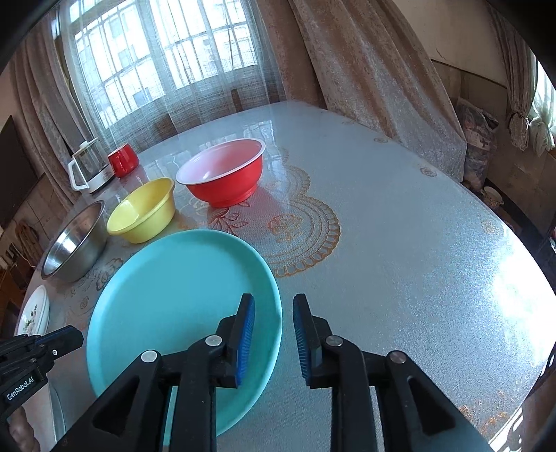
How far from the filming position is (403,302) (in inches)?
5.21

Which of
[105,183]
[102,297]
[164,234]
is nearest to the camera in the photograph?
[102,297]

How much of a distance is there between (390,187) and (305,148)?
0.168 m

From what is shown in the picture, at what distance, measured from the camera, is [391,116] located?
2.219ft

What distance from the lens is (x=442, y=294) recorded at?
126mm

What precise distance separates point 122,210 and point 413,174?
422 mm

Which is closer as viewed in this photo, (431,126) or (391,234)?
(391,234)

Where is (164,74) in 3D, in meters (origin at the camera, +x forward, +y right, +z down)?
(0.705, -0.545, -0.838)

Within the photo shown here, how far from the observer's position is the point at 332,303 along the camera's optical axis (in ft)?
0.481

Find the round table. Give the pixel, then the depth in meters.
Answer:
(400, 243), 0.167 meters

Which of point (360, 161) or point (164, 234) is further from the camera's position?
point (360, 161)

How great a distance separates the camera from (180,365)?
66mm

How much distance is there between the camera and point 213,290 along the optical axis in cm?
17.2

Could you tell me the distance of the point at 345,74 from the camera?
605 mm

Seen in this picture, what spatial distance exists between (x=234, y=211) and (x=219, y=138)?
0.341 metres

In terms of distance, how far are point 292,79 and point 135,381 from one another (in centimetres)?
102.8

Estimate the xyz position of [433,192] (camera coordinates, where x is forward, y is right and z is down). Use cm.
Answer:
(20.4, 19.7, -6.3)

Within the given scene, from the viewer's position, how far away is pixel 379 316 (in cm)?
13.0
